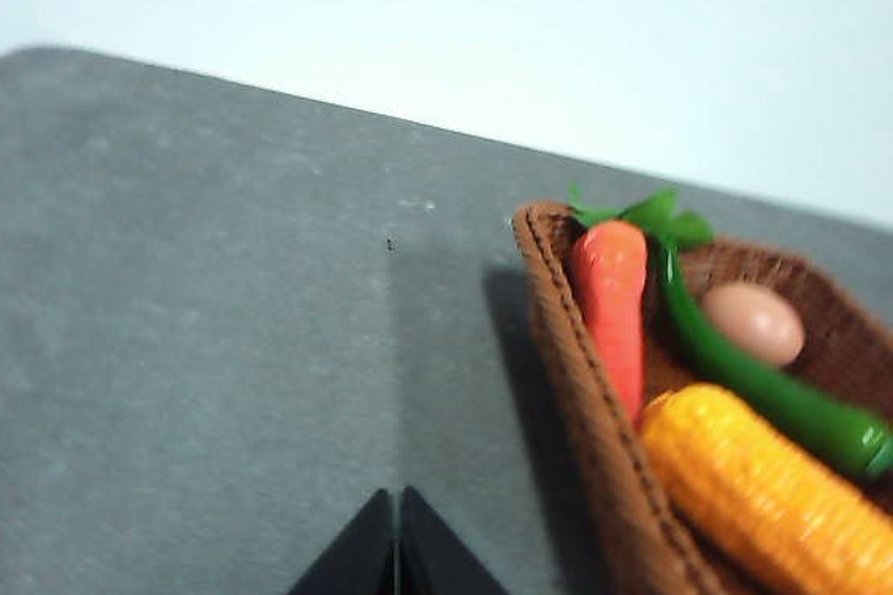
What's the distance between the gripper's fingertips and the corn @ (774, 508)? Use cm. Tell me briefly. Looks like 20.0 cm.
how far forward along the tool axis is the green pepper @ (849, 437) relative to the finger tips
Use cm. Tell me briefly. 18.9 cm more.
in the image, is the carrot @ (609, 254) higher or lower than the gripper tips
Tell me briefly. The carrot @ (609, 254) is higher in the image.
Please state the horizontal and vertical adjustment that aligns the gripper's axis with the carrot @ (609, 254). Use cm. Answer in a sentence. The in-plane displacement from the gripper axis to the carrot @ (609, 254) amounts to 11.4 cm right and 2.6 cm down.
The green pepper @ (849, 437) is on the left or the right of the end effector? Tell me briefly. Right, I think.
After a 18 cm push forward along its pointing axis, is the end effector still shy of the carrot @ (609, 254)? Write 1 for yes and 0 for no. 1
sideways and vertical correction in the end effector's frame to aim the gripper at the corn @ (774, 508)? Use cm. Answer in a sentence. Aligning the claw with the corn @ (774, 508) in the gripper's own frame takes 13.7 cm right and 8.2 cm down.
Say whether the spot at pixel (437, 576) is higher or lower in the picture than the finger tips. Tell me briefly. The spot at pixel (437, 576) is lower in the picture.
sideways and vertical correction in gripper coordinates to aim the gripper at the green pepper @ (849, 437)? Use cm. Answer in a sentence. It's 20.6 cm right and 8.9 cm down in the gripper's frame.
